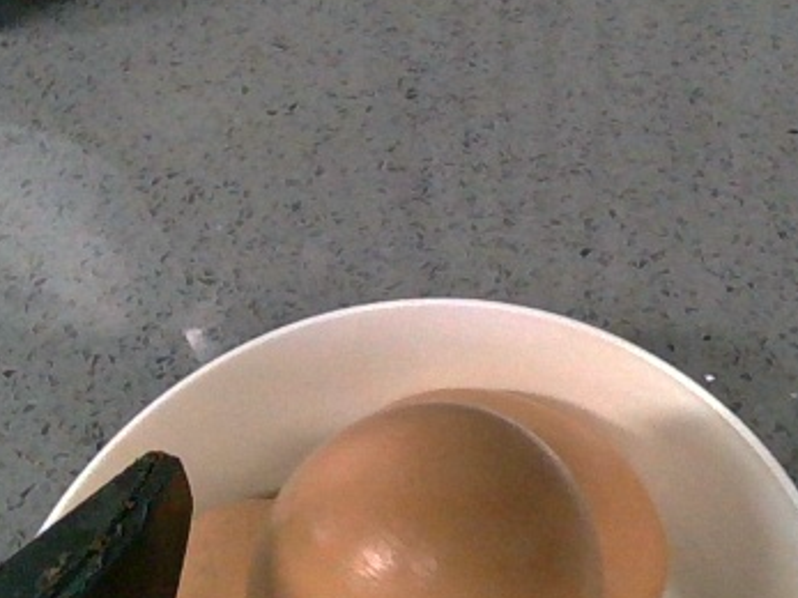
Operator: Which side would I find the smooth orange-brown egg at column 426, row 578 on relative to my fingers, left or right? Use a full sentence.
Robot: The side of the gripper that the smooth orange-brown egg at column 426, row 578 is on is the left.
Operator: For this image, determine the depth of the smooth orange-brown egg at column 426, row 578. (Unit: millimeters) Use a full sentence.
Robot: In camera coordinates, the smooth orange-brown egg at column 426, row 578 has a depth of 89 millimetres.
